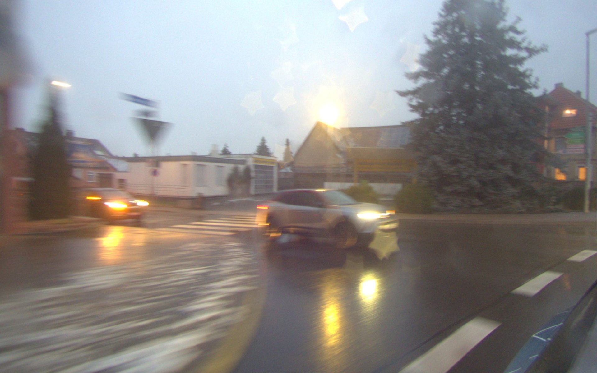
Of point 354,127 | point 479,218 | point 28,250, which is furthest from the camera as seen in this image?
point 354,127

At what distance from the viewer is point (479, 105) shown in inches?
701

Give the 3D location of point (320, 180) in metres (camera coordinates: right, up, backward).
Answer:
(3.37, 0.34, -39.56)

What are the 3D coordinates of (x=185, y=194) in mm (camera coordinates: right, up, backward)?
(-8990, -934, -25423)

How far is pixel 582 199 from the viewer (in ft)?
55.2

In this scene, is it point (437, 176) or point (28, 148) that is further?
point (437, 176)

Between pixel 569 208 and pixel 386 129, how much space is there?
32.9 m

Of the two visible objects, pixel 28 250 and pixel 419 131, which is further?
pixel 419 131

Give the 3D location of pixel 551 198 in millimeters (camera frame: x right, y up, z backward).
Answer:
(13915, -796, -16703)

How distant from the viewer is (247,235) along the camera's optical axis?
10.4m

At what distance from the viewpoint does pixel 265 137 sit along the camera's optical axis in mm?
73325

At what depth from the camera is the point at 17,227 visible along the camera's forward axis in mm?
6827

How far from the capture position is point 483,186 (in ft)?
52.5

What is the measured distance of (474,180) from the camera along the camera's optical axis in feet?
50.0

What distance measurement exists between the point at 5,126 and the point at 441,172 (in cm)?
1771

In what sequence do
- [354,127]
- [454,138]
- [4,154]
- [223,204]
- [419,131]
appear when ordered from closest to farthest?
[4,154], [454,138], [419,131], [223,204], [354,127]

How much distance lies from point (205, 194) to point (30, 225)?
1909 centimetres

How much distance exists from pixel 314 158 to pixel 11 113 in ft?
128

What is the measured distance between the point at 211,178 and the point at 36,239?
67.2ft

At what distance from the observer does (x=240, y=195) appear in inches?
1123

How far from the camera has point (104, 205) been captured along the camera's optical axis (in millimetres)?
12577

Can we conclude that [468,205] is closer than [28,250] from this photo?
No

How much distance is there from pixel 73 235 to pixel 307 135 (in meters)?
38.6
